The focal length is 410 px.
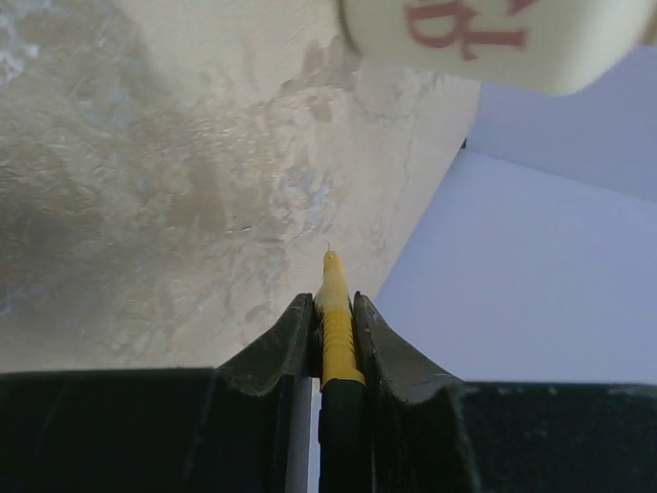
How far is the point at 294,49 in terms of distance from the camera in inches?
7.07

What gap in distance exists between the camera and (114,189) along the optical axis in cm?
12.9

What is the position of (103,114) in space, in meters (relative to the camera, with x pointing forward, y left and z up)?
(0.117, 0.068, 0.040)

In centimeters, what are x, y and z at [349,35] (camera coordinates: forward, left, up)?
(21.3, -0.7, 11.5)

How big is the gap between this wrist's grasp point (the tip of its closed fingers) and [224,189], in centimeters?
7.0

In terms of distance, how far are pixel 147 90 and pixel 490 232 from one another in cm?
49.5

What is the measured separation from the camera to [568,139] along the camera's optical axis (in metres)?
0.519

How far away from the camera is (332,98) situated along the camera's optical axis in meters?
0.223

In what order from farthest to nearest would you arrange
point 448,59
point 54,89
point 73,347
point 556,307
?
point 556,307 → point 448,59 → point 73,347 → point 54,89

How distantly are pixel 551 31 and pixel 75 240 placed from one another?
186 millimetres

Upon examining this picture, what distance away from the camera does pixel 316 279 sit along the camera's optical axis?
0.976 ft

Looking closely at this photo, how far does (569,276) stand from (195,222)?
476mm

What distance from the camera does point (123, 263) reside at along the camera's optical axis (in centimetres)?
14.3

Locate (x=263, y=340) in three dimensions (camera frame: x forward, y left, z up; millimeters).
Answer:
(98, 18, -21)

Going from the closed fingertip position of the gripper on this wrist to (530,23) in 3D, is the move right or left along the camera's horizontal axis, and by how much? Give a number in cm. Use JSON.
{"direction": "right", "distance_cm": 7.7}

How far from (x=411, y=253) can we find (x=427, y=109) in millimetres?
217

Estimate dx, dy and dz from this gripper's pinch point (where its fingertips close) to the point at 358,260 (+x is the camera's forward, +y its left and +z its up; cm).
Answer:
(21.4, -2.1, 1.1)

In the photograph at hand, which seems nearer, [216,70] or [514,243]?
[216,70]

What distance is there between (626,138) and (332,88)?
43.7cm

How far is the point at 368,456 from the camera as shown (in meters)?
0.067

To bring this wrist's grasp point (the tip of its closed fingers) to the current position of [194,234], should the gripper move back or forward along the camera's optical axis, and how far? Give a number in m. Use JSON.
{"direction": "forward", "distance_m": 0.019}

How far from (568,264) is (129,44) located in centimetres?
52.6

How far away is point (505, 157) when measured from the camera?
0.599 m

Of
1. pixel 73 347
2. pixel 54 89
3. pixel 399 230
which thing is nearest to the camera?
pixel 54 89

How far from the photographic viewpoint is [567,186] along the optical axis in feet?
1.853

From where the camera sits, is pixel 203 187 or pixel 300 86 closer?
pixel 203 187

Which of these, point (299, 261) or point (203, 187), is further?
point (299, 261)
